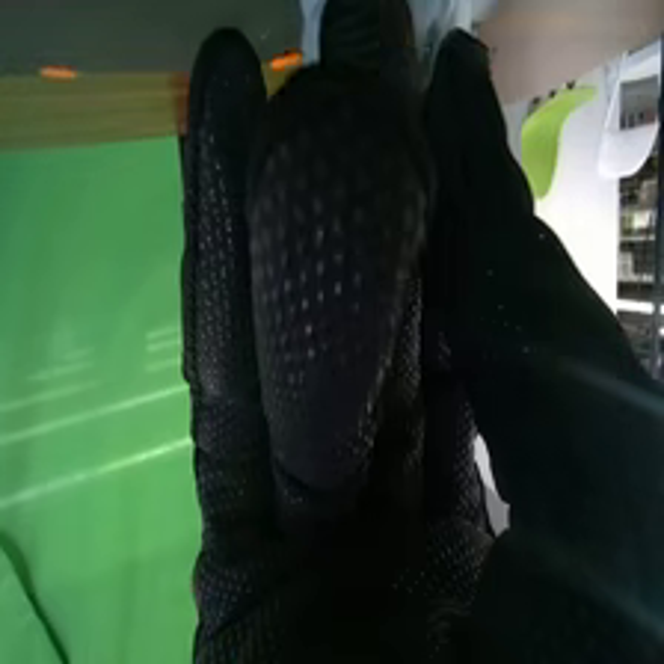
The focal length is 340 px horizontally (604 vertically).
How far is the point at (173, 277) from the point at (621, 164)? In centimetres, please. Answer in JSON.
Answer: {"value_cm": 253.4}
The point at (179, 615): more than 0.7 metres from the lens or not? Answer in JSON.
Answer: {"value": true}
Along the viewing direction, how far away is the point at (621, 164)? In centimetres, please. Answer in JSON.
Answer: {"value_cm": 205.1}
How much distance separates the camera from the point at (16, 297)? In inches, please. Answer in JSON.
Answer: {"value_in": 39.6}
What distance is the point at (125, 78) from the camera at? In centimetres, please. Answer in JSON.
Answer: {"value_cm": 24.0}
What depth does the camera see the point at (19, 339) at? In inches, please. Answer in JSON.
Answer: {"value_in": 40.0}
